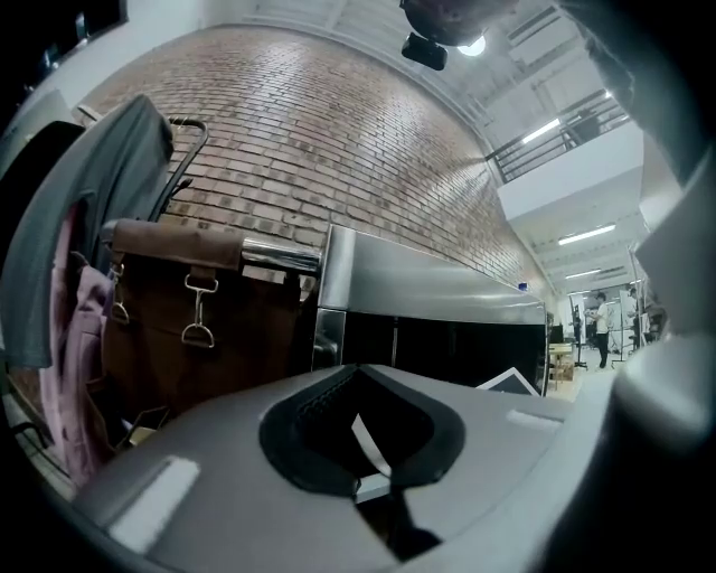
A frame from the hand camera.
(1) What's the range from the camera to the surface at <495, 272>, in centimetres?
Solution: 134.2
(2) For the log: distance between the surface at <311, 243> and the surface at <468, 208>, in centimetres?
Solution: 145.4
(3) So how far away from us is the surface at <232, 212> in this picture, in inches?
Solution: 19.8
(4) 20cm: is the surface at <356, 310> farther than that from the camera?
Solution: No.
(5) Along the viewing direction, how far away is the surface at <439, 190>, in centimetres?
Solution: 111.0
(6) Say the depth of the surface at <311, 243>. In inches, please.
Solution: 24.5
